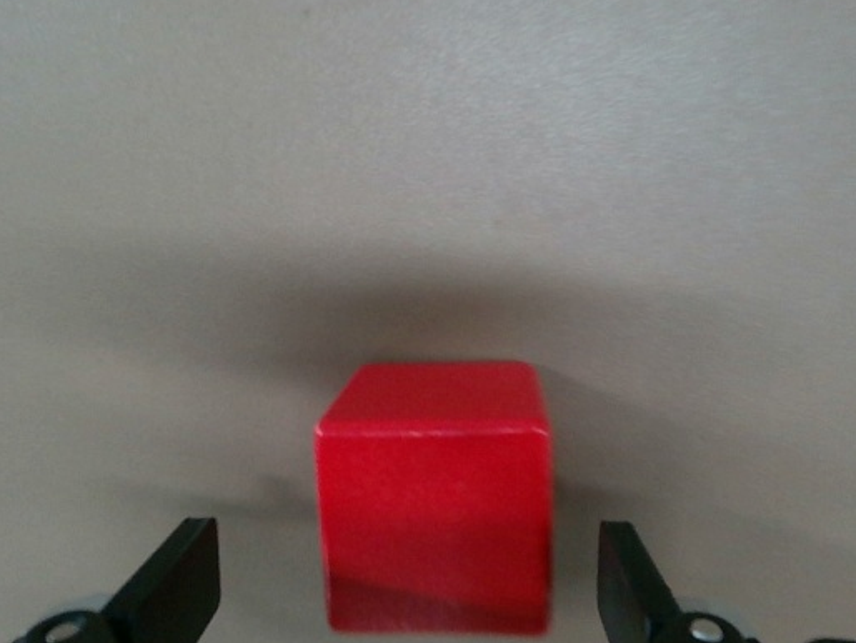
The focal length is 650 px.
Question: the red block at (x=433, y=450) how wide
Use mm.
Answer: Looks like 48 millimetres.

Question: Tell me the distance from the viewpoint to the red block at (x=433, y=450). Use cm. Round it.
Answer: It's roughly 13 centimetres from the lens.

